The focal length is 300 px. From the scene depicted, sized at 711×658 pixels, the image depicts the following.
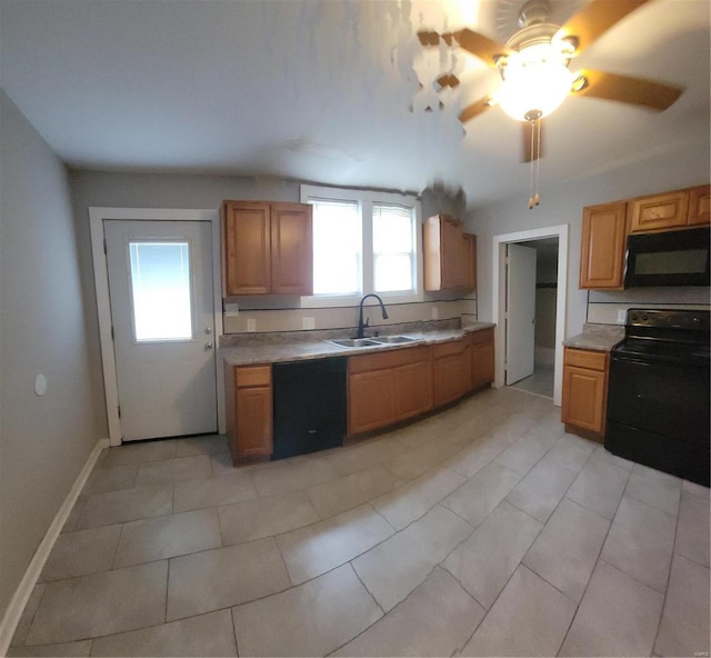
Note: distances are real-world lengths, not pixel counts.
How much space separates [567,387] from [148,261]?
3.66 meters

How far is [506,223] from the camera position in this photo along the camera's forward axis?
3418mm

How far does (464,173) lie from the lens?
2621mm

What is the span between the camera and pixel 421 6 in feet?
3.43

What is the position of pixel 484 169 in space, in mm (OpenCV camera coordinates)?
(1106, -1362, 2529)

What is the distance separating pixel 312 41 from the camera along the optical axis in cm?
120

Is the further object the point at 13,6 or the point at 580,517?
the point at 580,517

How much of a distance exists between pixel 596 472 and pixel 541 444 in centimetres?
40

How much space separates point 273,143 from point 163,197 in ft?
3.64

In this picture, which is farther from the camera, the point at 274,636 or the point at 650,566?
the point at 650,566

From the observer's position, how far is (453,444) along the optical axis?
2.39 meters

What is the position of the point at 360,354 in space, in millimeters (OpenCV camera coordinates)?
(40, 201, 2385)

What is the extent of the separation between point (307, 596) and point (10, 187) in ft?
7.57

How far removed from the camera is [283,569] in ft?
4.32

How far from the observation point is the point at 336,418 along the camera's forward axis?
2.35 metres

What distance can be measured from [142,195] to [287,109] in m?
1.54

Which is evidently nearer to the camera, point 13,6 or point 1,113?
point 13,6

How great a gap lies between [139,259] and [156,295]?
308 mm

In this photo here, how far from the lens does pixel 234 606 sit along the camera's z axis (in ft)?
3.81

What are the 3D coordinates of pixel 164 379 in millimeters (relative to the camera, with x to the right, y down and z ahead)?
(-1630, 433, 2533)

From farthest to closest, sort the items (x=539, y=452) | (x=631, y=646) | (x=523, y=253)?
1. (x=523, y=253)
2. (x=539, y=452)
3. (x=631, y=646)

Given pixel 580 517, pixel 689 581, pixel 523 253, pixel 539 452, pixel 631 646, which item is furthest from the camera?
pixel 523 253

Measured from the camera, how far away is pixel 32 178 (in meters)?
1.65
